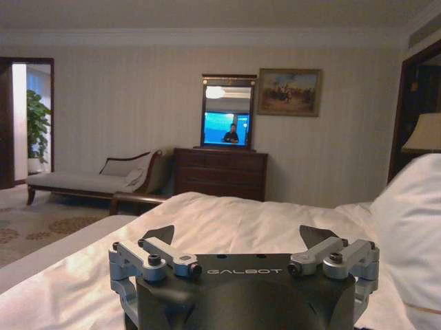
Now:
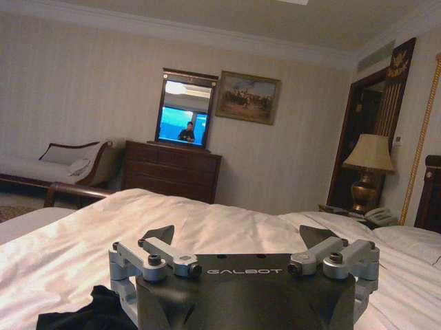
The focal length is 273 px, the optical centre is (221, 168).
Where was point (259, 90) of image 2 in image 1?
[300, 83]
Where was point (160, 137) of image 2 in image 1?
[205, 141]
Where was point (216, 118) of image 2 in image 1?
[258, 117]
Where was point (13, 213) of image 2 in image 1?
[83, 223]
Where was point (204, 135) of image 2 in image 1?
[247, 135]
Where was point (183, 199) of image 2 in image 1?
[235, 199]
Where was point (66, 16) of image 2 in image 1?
[111, 41]
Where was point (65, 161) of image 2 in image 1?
[122, 173]
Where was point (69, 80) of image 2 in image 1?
[119, 98]
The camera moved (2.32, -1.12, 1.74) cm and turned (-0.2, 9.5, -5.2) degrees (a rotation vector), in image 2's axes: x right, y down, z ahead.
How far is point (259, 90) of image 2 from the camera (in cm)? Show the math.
Same point in image 1: (300, 83)
Lens distortion: small
With the camera's turn undone = (300, 83) rotated by (0.2, -9.5, 5.2) degrees = (260, 90)
Shift in x = 260 - 259 = 1 px, too small to triangulate
Depth by eye ≈ 360.2 cm
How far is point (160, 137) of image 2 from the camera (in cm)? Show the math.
Same point in image 1: (205, 141)
Lens distortion: small
With the camera's turn undone = (205, 141) rotated by (0.2, -9.5, 5.2) degrees = (161, 136)
Shift in x = 161 - 160 = 1 px, too small to triangulate
Depth by eye ≈ 360.4 cm
